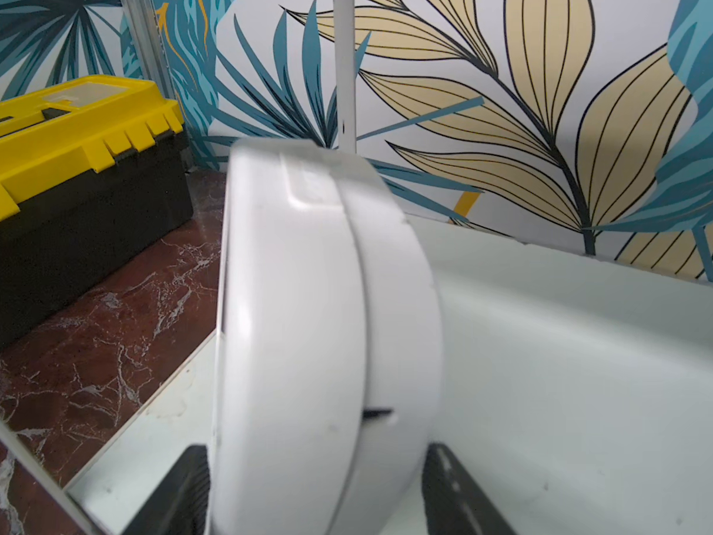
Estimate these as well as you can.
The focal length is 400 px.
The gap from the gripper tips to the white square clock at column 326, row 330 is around 4.3 centimeters.
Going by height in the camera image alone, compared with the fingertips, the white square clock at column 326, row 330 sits higher.
